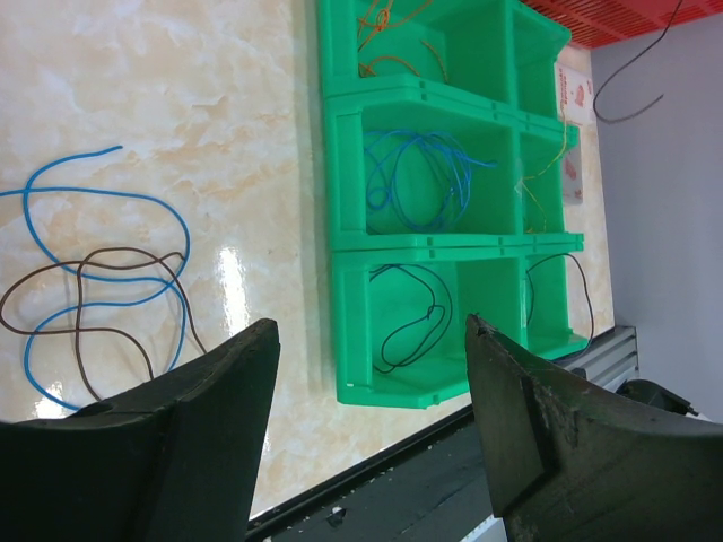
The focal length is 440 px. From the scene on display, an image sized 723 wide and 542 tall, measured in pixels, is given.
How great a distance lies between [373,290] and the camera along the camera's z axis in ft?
1.312

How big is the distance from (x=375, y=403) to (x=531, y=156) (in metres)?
0.353

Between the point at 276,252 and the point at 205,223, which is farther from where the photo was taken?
the point at 276,252

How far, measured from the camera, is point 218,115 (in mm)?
319

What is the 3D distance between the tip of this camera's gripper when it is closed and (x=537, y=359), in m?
0.060

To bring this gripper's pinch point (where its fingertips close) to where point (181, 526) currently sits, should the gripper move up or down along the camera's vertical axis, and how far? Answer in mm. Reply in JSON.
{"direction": "down", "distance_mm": 26}

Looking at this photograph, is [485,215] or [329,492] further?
[485,215]

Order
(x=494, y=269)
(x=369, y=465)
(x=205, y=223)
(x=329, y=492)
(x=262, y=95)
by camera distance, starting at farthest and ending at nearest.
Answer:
(x=494, y=269)
(x=369, y=465)
(x=329, y=492)
(x=262, y=95)
(x=205, y=223)

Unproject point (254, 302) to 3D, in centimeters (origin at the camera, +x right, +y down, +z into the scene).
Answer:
(-8.5, 2.3, 33.4)

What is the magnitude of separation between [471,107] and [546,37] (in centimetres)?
20.3

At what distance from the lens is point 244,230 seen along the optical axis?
0.330 m

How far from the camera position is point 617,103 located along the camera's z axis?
2.426 feet

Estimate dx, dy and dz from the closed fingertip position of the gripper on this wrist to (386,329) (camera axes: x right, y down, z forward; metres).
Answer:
(0.017, 0.034, 0.261)

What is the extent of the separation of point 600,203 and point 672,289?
18.9 cm

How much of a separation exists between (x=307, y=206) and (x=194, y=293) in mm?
115

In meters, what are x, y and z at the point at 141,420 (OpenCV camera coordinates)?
(-0.033, 0.022, 0.065)

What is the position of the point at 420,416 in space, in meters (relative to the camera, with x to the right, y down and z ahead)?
(0.054, 0.145, 0.443)

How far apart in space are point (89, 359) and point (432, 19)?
0.418 metres

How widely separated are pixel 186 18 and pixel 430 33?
0.251m

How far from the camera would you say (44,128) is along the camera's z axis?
253mm

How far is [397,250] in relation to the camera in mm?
332

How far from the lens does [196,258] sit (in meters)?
0.306

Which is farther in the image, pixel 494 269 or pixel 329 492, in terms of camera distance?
pixel 494 269

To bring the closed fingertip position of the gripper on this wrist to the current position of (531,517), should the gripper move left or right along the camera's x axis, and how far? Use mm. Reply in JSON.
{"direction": "right", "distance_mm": 32}

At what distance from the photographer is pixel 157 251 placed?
29.1 cm

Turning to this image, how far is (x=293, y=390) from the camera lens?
35.2 cm

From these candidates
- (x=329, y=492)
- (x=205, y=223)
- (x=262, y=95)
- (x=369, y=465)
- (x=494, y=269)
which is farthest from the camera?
(x=494, y=269)
